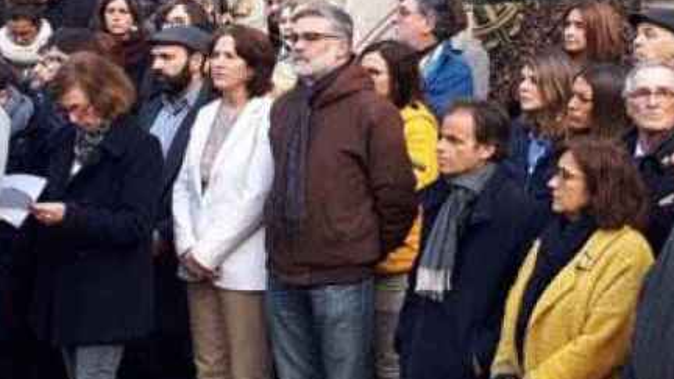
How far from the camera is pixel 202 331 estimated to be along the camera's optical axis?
6.74 meters

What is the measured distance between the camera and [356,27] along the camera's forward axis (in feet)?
35.0

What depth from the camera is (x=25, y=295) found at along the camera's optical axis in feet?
23.3

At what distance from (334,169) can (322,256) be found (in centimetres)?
30

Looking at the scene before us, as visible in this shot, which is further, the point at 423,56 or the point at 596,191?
the point at 423,56

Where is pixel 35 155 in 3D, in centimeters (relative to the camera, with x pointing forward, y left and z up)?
(714, 120, 14)

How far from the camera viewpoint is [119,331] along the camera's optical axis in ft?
20.9

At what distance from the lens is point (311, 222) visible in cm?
615

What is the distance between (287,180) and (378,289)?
538mm

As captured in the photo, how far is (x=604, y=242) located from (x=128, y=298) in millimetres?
2026

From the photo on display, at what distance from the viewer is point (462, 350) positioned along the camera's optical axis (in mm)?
5527

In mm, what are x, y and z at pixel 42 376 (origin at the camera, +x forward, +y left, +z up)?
(7436, 1214, -772)

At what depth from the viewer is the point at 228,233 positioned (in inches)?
255

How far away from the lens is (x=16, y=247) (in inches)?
278

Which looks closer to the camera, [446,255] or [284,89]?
[446,255]

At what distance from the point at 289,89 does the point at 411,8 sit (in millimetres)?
701

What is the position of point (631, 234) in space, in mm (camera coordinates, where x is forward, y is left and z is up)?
(5012, -828, -127)

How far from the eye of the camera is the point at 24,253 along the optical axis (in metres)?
7.08

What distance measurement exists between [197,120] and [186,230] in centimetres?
43

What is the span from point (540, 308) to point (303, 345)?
147cm
